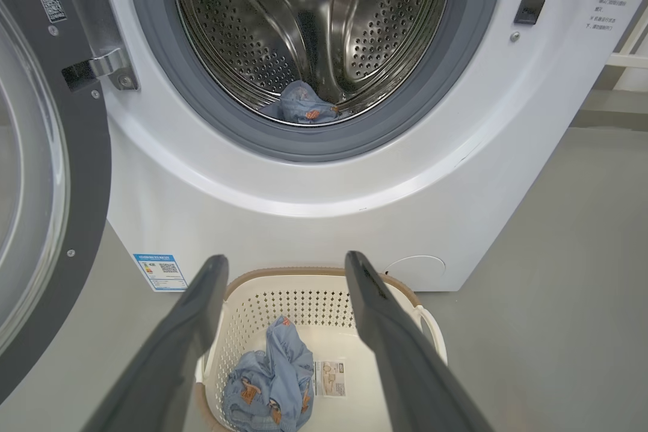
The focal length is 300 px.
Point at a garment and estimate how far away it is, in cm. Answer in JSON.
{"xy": [271, 385], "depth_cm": 38.3}
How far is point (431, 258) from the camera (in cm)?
47.6
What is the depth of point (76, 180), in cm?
24.9
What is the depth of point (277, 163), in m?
0.38
